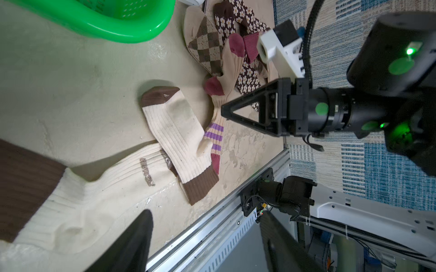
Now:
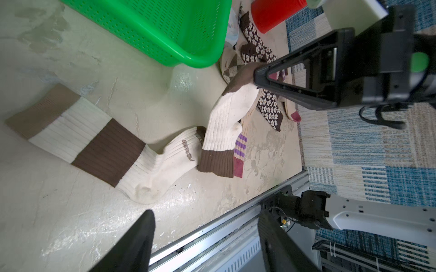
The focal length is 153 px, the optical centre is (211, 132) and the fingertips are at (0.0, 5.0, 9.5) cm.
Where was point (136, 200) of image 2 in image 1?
[54, 249]
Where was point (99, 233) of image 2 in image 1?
out of view
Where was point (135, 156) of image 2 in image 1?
[49, 188]
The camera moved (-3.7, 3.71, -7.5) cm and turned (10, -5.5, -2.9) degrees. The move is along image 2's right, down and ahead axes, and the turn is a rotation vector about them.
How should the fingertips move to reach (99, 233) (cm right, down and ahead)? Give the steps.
In image 1: out of view, so can't triangulate
Depth by eye ≈ 20.5 cm
Right of the camera ≈ -15.0 cm
Down from the camera ≈ 12.8 cm
Offset = (right, down, depth) − fingertips = (-15.0, 12.8, 20.5) − (0.0, 5.0, 9.5) = (-15.0, 7.8, 11.0) cm
Between the fingers? no
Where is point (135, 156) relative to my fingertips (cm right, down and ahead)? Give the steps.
In image 1: (49, 188)
Lens distortion: small
Without the rotation = (49, 188) rotated by (-10, 5.5, 2.9) degrees = (64, 205)
Disparity in x = 64 − 135 = -71 px
Pixels from centre = 64 − 211 = -147 px
Depth = (focal length × move right − pixels from centre × move ahead) / disparity = (153 × (-3.7) − (-147) × (-7.5)) / (-71) = (-566.1 − 1102.5) / (-71) = -1668.6 / (-71) = 23.5 cm
Right of the camera = (x − centre x) × depth / focal length = (135 − 211) × 23.5 / 153 = -11.7 cm
Down from the camera = (y − centre y) × depth / focal length = (156 − 132) × 23.5 / 153 = 3.7 cm
Offset = (right, down, depth) − fingertips = (-11.7, 3.7, 23.5) − (0.0, 5.0, 9.5) = (-11.7, -1.3, 14.0) cm
Between the fingers? no
